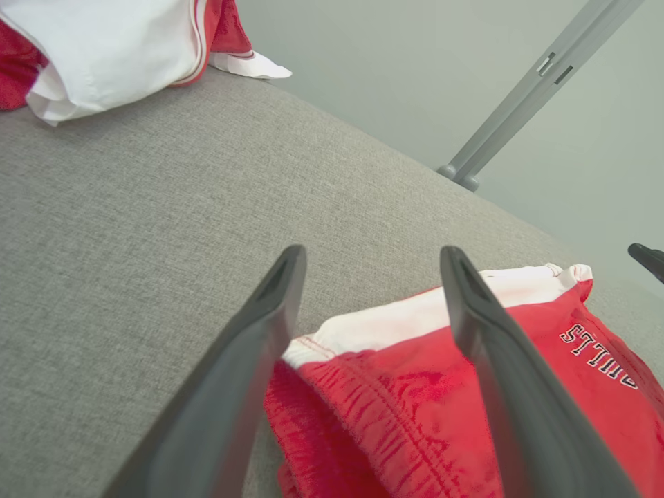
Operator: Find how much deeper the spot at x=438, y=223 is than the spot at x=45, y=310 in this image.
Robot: Around 14.8 centimeters, I think.
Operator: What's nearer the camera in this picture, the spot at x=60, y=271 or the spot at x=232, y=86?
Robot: It's the spot at x=60, y=271.
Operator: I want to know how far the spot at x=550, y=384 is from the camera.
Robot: Close to 6.1 centimeters.
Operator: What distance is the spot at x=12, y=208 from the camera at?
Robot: 15.4 centimeters.
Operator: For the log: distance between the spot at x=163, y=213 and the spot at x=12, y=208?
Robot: roughly 5.9 centimeters
